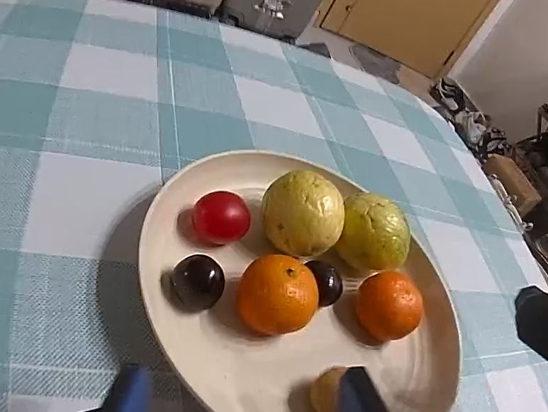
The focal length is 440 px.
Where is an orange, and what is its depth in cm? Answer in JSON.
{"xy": [276, 298], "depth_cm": 24.9}
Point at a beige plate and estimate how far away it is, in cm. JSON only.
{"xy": [253, 381], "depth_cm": 25.0}
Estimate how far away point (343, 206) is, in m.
0.300
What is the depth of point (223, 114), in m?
0.411
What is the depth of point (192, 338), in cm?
24.9
